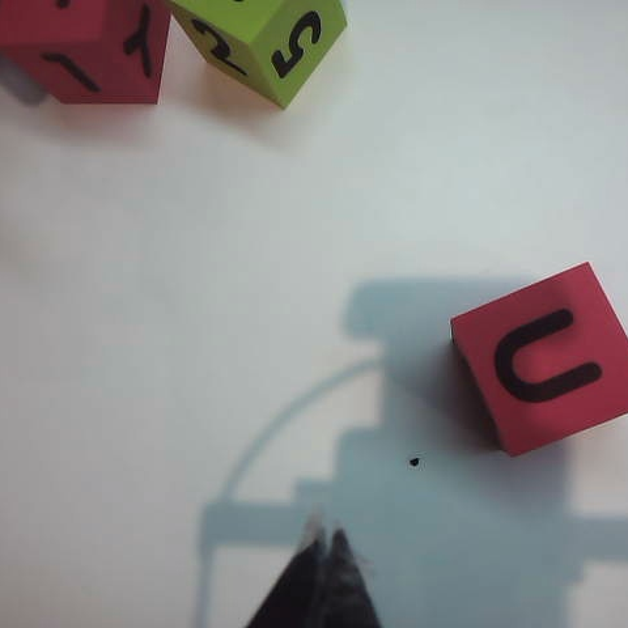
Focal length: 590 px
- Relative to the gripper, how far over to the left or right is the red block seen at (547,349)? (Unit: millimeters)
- right: 61 millimeters
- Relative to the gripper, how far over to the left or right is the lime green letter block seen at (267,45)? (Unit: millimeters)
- left: 41 millimeters
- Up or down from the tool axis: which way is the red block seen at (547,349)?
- down
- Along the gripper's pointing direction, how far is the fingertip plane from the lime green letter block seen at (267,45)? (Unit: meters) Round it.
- 0.20 meters
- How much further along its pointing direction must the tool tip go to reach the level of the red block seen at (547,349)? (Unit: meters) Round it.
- 0.10 meters
